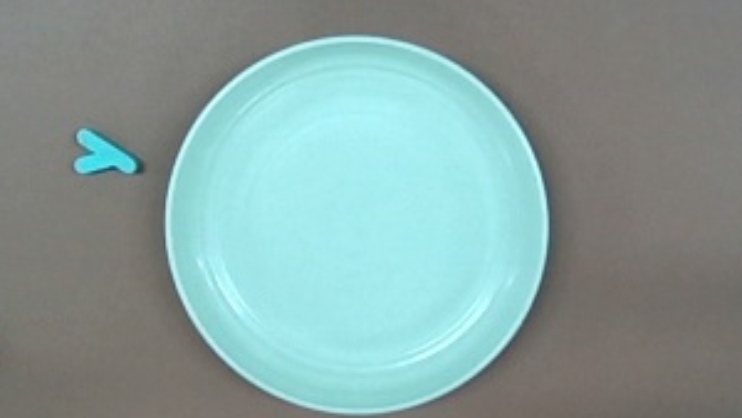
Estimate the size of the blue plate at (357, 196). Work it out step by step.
True size ≈ 19.8 cm
Edges: (166, 225), (547, 225)
Size in the image = 547 - 166 = 381 px
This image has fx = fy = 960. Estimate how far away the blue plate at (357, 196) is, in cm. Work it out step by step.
Depth = focal length * true size / size in the image = 960 * 19.8 / 381 = 49.9 cm
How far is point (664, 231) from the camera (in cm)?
52.0
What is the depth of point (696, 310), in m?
0.53
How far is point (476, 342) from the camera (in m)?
0.52
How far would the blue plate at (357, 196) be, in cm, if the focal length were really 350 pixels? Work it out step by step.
Depth = focal length * true size / size in the image = 350 * 19.8 / 381 = 18.2 cm
